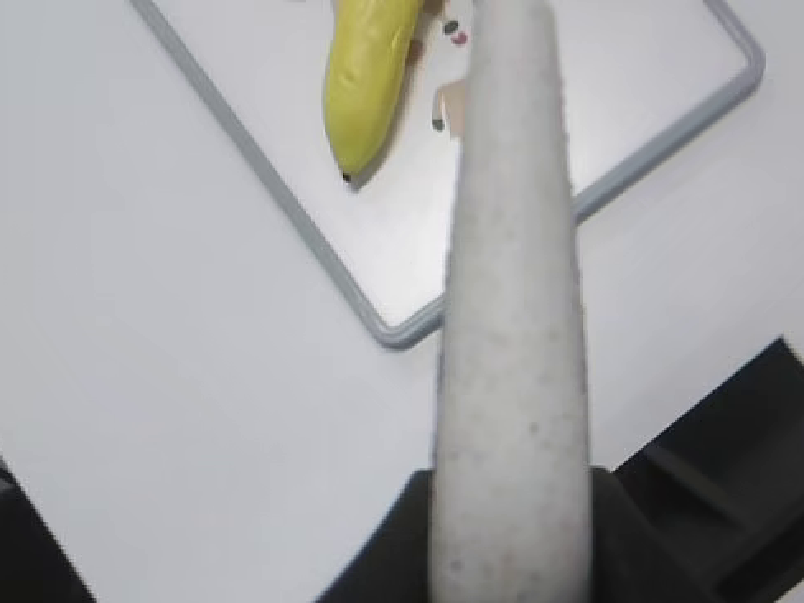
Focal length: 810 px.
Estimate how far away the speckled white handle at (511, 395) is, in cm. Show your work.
Actual size ≈ 1.7 cm
Opposite edges: (439, 395), (585, 395)
Size in pixels = 585 - 439 = 146 px
Depth = focal length · actual size / size in pixels = 810 · 1.7 / 146 = 9.4 cm
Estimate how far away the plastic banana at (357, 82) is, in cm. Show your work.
Actual size ≈ 3.1 cm
Opposite edges: (327, 75), (399, 93)
Size in pixels = √((399 - 327)² + (93 - 75)²) = 74 px
Depth = focal length · actual size / size in pixels = 810 · 3.1 / 74 = 33.9 cm
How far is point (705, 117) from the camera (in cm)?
37.5
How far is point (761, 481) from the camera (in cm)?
28.3
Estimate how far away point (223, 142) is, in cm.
38.7
